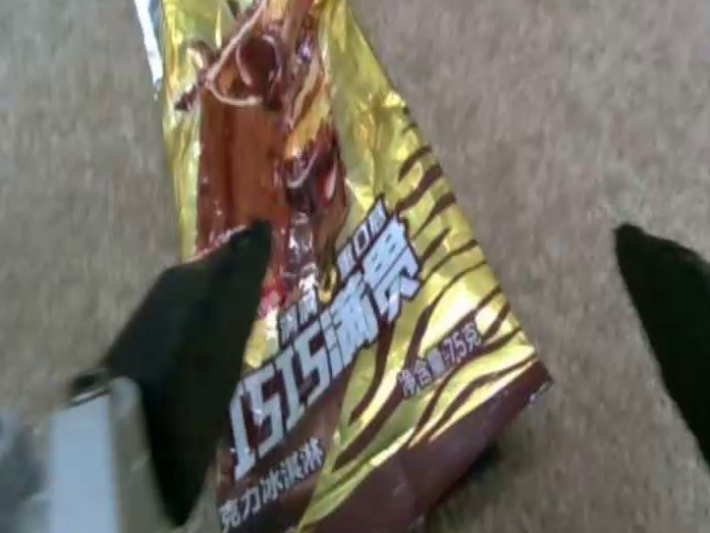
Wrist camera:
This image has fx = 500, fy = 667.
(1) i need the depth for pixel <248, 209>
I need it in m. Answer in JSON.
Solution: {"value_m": 0.148}
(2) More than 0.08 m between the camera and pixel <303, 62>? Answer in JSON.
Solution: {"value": true}
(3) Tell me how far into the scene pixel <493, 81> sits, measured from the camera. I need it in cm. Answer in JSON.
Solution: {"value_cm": 18.7}
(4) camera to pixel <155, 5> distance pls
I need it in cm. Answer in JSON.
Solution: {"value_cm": 17.8}
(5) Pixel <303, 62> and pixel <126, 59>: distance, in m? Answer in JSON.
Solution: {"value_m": 0.064}
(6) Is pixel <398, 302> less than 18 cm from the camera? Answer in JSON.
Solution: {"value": true}
